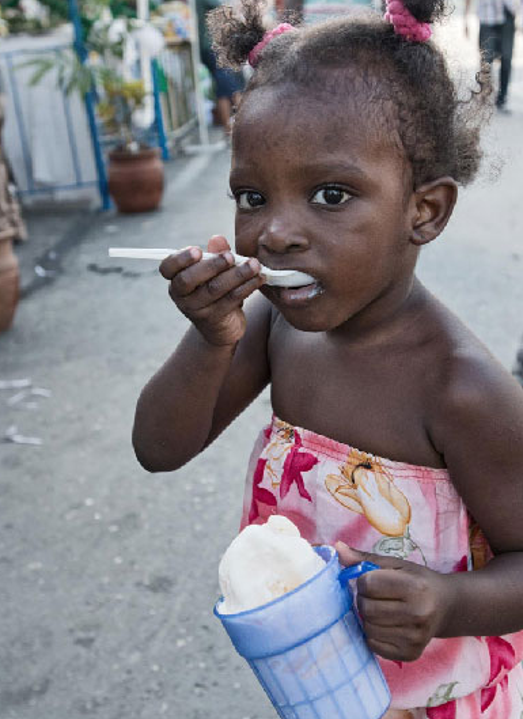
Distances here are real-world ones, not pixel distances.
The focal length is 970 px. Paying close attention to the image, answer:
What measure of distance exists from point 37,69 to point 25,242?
180 centimetres

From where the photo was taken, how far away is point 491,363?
1.19 m

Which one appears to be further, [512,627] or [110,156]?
[110,156]

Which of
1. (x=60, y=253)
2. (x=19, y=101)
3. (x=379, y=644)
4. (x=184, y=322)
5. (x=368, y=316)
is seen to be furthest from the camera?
(x=19, y=101)

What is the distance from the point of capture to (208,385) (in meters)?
1.30

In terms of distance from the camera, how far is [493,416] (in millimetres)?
1138

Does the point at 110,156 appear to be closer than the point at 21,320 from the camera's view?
No

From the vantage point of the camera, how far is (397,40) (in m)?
1.22

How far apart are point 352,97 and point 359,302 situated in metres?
0.24

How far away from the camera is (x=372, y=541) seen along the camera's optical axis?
121 cm

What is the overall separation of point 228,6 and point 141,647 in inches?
64.0

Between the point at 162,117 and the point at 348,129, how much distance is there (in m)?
8.97

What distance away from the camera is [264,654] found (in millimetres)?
991

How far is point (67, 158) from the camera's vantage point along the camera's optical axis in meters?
8.63

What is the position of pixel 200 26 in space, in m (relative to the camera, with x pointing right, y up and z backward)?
(-0.67, 3.67, -10.84)

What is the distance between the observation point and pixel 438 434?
1180mm

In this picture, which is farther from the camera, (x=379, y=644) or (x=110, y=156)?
(x=110, y=156)

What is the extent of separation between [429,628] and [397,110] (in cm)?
60

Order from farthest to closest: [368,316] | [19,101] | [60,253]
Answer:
[19,101] → [60,253] → [368,316]

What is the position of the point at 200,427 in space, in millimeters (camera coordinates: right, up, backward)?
(-85, -95, -1348)

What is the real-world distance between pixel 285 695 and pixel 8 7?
964 centimetres

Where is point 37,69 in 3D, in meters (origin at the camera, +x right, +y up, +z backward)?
(-1.87, 2.42, -8.24)

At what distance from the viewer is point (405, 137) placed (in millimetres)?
1176
